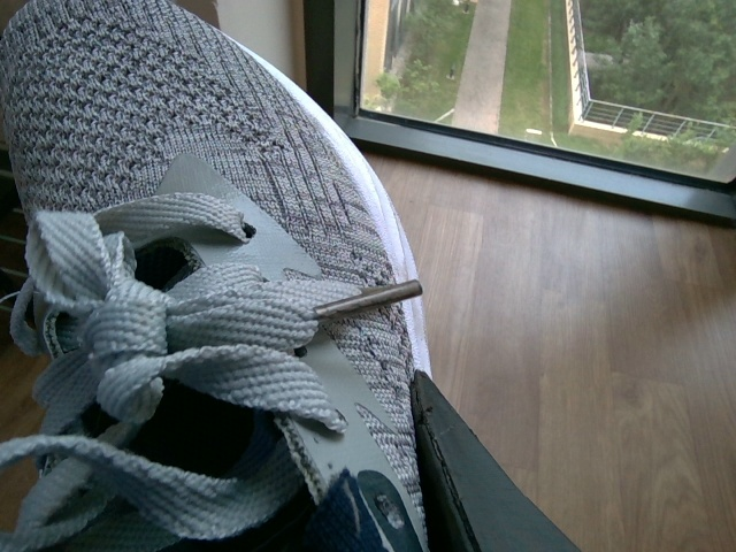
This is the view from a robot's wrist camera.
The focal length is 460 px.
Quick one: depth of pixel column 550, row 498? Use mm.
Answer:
587 millimetres.
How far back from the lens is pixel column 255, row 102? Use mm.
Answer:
112 millimetres.
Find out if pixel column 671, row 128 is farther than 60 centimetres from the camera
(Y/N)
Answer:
Y.
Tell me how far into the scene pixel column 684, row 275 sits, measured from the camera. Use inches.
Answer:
32.9 inches.
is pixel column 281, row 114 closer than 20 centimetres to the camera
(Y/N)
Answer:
Y.
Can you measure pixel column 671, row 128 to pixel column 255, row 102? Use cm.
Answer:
105.0 centimetres.
